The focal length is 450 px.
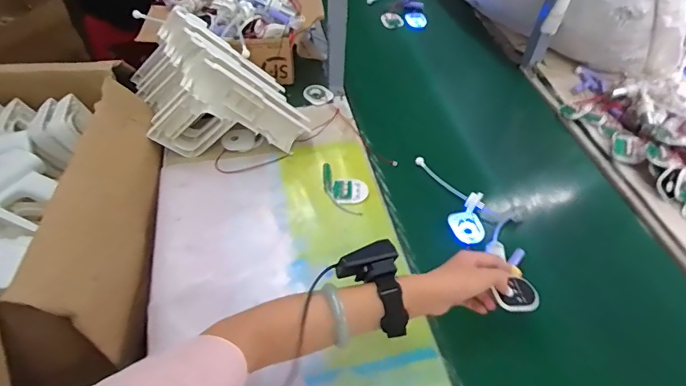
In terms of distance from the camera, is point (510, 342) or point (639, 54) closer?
point (510, 342)

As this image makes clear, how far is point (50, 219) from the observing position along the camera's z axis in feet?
1.821

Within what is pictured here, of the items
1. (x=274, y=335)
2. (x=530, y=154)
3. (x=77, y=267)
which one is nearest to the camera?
(x=274, y=335)

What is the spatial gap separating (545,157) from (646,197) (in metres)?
0.425

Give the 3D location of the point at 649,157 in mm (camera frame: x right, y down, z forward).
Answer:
(540, -63, 787)

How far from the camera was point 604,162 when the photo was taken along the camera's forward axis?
0.821 m

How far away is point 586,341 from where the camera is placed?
68.8 cm

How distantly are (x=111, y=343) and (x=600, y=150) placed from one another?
868 mm

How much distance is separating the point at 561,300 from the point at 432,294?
1.087 feet

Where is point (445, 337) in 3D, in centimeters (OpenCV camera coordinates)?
(17.5, 24.6, 76.4)

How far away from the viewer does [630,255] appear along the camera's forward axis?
0.697 metres

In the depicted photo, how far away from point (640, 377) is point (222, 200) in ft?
2.218

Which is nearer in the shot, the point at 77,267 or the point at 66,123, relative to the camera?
the point at 77,267

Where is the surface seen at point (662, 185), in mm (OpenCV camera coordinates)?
(543, -12, 759)

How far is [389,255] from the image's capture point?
0.512 m

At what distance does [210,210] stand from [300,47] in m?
0.438

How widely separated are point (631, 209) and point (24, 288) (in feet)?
2.854

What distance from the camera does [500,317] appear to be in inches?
29.26

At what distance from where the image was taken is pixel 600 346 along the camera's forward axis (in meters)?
0.677

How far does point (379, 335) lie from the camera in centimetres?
57.9

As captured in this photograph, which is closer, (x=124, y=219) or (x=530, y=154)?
(x=124, y=219)

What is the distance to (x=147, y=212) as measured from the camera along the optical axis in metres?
0.689

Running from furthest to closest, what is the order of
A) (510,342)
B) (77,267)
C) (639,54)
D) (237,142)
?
(639,54) → (237,142) → (510,342) → (77,267)
